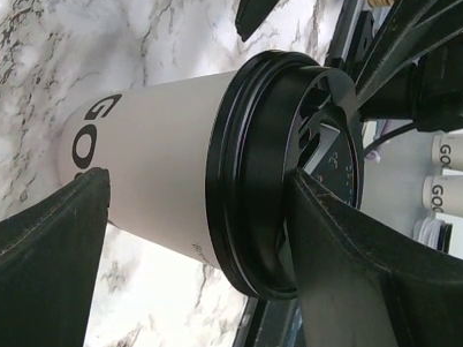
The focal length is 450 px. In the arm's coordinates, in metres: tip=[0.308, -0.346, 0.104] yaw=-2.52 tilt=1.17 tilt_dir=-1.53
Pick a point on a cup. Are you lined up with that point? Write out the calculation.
Cup: pixel (198, 152)
Going straight down, the gripper lands at: (193, 177)
Gap right in the picture ≈ -0.003 m
Gap up in the picture ≈ 0.008 m
Picture right, in the arm's axes = (cos(yaw), sin(yaw)) = (cos(-2.52), sin(-2.52)) = (-0.813, -0.582)
Picture up, in the arm's axes = (-sin(yaw), cos(yaw)) = (0.582, -0.813)
Move = gap right × picture right + gap up × picture up = -0.003 × (-0.813, -0.582) + 0.008 × (0.582, -0.813) = (0.007, -0.005) m
Goal = tip + move = (0.308, -0.346) + (0.007, -0.005) = (0.315, -0.351) m
Distance to move = √(0.007² + (-0.005)²) = 0.009 m
Lined up (within 0.02 m)? 0.009 < 0.02, so yes
